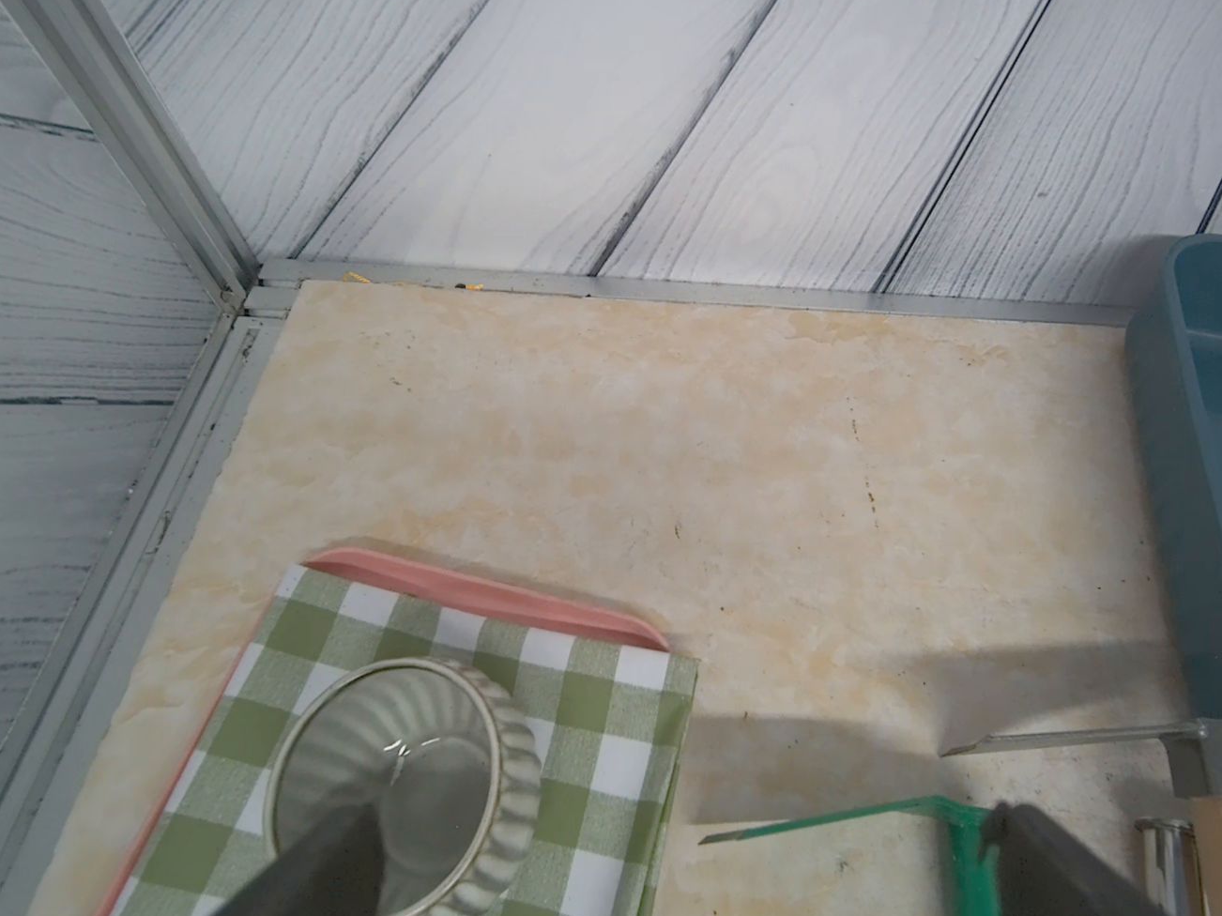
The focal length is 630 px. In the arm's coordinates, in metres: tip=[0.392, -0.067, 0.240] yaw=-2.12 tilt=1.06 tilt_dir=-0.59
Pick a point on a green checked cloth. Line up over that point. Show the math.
Green checked cloth: at (603, 697)
Spot straight below the gripper: (629, 882)
Offset right in the picture ≈ -0.015 m
Offset up in the picture ≈ 0.073 m
Picture right, in the arm's axes = (cos(yaw), sin(yaw)) = (cos(-2.12), sin(-2.12)) = (-0.522, -0.853)
Picture up, in the arm's axes = (-sin(yaw), cos(yaw)) = (0.853, -0.522)
Move = offset right × picture right + offset up × picture up = -0.015 × (-0.522, -0.853) + 0.073 × (0.853, -0.522) = (0.070, -0.025) m
Target = tip + move = (0.392, -0.067) + (0.070, -0.025) = (0.462, -0.092) m
Distance to move = √(0.070² + (-0.025)²) = 0.074 m
Lined up before moving (within 0.02 m)? 0.074 ≥ 0.02, so no
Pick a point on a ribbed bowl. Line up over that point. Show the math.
Ribbed bowl: at (415, 736)
Spot straight below the gripper: (629, 882)
Offset right in the picture ≈ -0.104 m
Offset up in the picture ≈ 0.055 m
Picture right, in the arm's axes = (cos(yaw), sin(yaw)) = (cos(-2.12), sin(-2.12)) = (-0.522, -0.853)
Picture up, in the arm's axes = (-sin(yaw), cos(yaw)) = (0.853, -0.522)
Move = offset right × picture right + offset up × picture up = -0.104 × (-0.522, -0.853) + 0.055 × (0.853, -0.522) = (0.101, 0.060) m
Target = tip + move = (0.392, -0.067) + (0.101, 0.060) = (0.493, -0.007) m
Distance to move = √(0.101² + 0.060²) = 0.117 m
Lined up before moving (within 0.02 m)? 0.117 ≥ 0.02, so no
